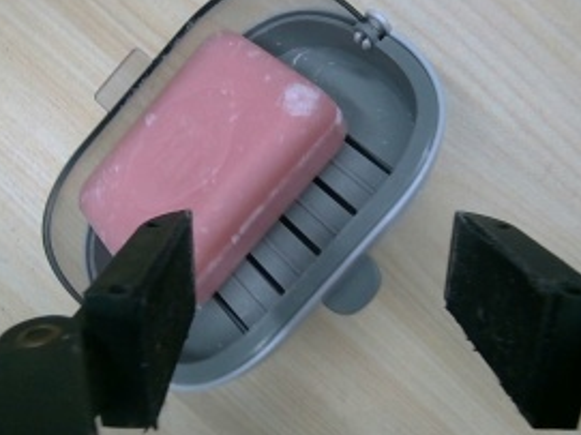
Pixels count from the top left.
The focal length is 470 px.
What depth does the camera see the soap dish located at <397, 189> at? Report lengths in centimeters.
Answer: About 15.0 centimeters from the camera.
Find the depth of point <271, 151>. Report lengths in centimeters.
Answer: 13.7 centimeters from the camera.
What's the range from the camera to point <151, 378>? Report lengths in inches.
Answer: I'd say 2.8 inches.
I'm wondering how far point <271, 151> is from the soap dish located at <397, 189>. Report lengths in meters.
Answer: 0.043 meters
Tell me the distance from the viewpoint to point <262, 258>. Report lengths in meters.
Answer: That's 0.162 meters.
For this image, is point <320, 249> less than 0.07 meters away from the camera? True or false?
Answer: False
